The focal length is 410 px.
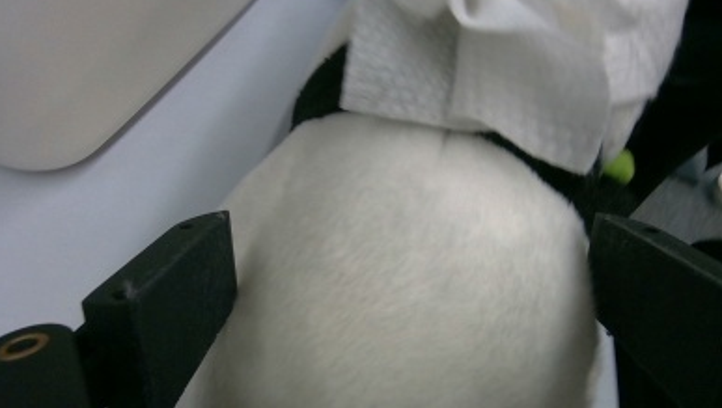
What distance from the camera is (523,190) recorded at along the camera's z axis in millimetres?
117

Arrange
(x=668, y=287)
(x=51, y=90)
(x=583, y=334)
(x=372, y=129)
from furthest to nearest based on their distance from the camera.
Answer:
(x=51, y=90)
(x=372, y=129)
(x=583, y=334)
(x=668, y=287)

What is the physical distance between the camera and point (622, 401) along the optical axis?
0.972ft

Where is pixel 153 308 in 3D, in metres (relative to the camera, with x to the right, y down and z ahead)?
(-0.032, 0.016, 0.064)

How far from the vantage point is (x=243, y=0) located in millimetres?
298

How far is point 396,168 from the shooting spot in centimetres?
11.9

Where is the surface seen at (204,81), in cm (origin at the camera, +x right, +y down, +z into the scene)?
(-10.3, -8.2, 26.9)

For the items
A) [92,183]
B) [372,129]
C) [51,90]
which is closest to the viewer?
[372,129]

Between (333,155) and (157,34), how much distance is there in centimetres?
16.4

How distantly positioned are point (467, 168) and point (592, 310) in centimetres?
4.9

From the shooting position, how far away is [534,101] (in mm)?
114

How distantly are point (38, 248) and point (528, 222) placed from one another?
221 mm

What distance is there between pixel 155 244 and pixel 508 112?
9.7 centimetres

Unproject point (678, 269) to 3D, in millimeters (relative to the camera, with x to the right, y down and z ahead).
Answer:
(54, 11, 66)

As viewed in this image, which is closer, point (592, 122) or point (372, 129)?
point (592, 122)

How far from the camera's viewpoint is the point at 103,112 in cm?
21.4

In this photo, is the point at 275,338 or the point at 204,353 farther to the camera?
the point at 275,338

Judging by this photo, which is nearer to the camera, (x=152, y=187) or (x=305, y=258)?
(x=305, y=258)

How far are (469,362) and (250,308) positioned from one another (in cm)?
5.9

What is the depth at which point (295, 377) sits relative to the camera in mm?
105

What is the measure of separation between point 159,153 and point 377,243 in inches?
7.01

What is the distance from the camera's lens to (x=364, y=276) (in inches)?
4.25

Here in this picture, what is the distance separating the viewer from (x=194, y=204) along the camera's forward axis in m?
0.223
